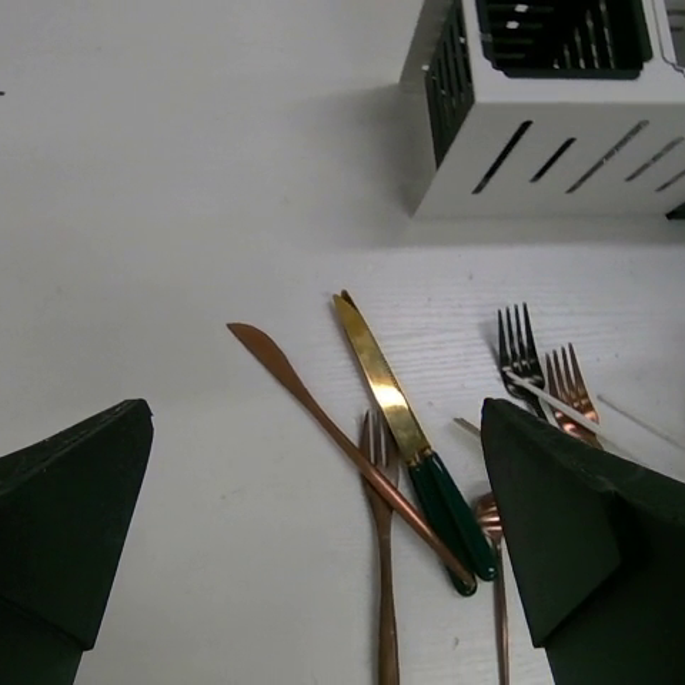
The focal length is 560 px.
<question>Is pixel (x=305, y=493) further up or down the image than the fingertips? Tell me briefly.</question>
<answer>In the image, pixel (x=305, y=493) appears further down.</answer>
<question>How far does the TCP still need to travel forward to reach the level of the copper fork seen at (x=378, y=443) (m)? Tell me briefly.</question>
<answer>The copper fork seen at (x=378, y=443): 0.090 metres.</answer>
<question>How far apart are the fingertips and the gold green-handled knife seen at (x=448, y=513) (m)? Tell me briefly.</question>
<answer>About 0.211 metres straight-line.</answer>
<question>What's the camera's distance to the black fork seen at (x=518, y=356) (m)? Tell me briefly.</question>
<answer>Somewhere near 0.361 metres.</answer>
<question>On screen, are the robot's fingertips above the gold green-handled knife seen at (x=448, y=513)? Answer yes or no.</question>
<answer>Yes.</answer>
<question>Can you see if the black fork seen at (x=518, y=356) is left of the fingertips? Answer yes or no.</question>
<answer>no</answer>
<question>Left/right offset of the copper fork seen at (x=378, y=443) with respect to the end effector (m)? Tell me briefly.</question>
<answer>0.034 metres to the right, approximately.</answer>
